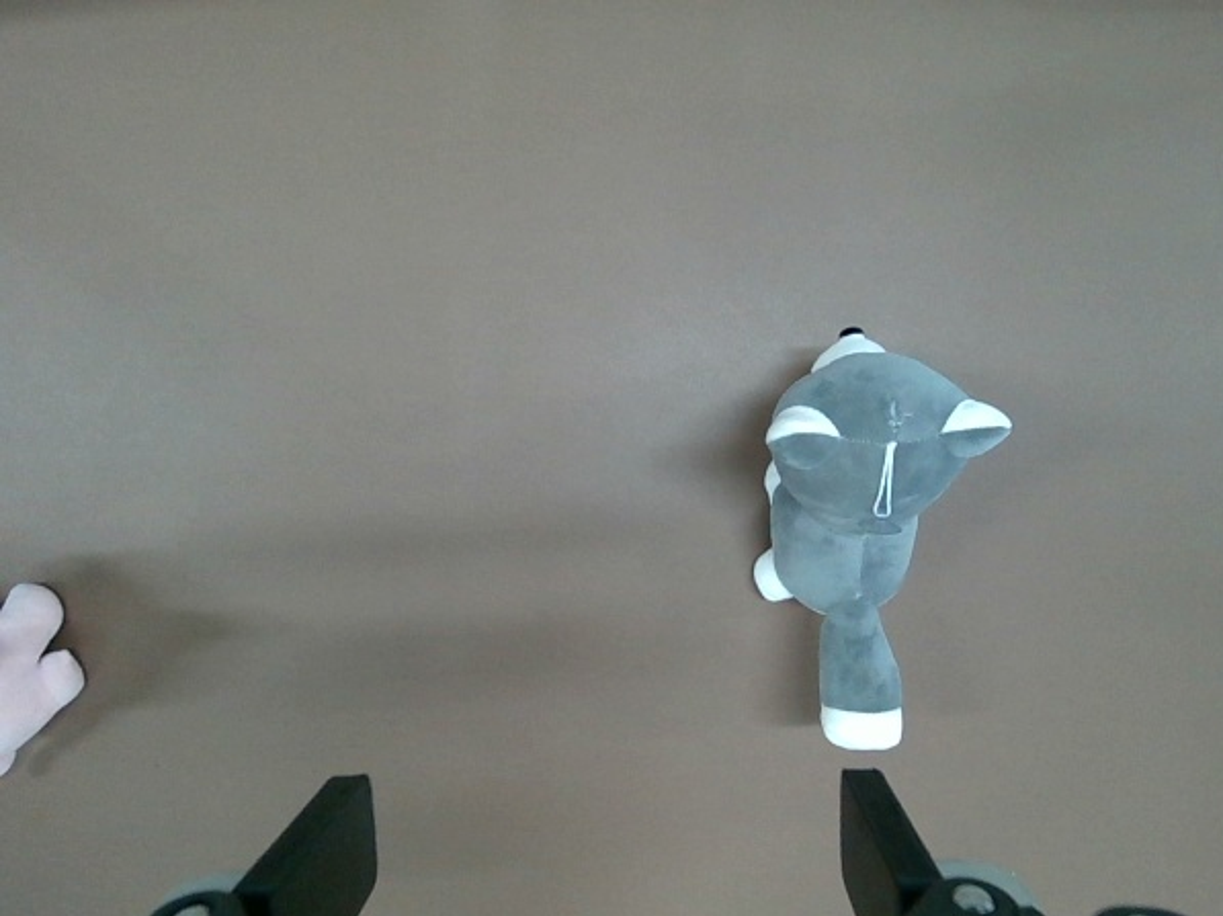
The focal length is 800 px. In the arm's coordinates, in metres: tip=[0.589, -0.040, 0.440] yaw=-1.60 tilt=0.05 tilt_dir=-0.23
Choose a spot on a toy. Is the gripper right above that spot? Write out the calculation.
Toy: at (871, 435)
Going straight down, the gripper lands at: (635, 535)
Offset right in the picture ≈ 0.137 m
Offset up in the picture ≈ 0.073 m
Picture right, in the arm's axes = (cos(yaw), sin(yaw)) = (cos(-1.60), sin(-1.60)) = (-0.029, -1.000)
Picture up, in the arm's axes = (-sin(yaw), cos(yaw)) = (1.000, -0.029)
Move = offset right × picture right + offset up × picture up = 0.137 × (-0.029, -1.000) + 0.073 × (1.000, -0.029) = (0.069, -0.139) m
New position = tip + move = (0.589, -0.040) + (0.069, -0.139) = (0.658, -0.179) m
Length of the move = √(0.069² + (-0.139)²) = 0.155 m
Lined up (within 0.02 m)? 0.155 ≥ 0.02, so no
